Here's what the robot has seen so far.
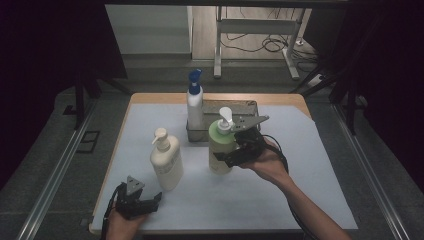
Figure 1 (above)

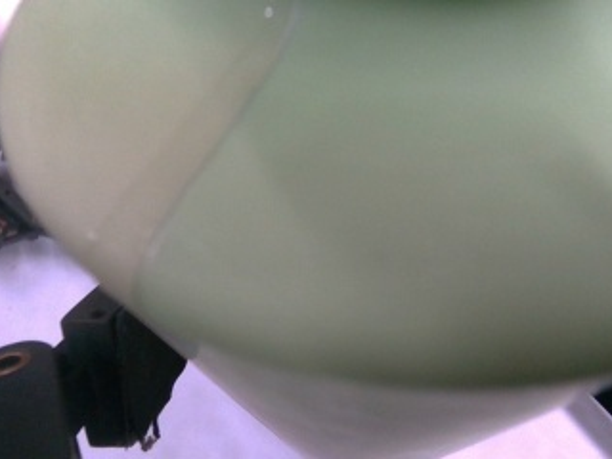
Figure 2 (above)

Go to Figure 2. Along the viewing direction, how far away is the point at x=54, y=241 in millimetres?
The depth is 316 mm.
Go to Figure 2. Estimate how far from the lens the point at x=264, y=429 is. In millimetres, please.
It's about 236 mm away.
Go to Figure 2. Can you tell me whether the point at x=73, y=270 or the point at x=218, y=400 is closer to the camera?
The point at x=218, y=400.
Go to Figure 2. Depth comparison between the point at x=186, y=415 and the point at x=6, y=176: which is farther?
Farther: the point at x=6, y=176
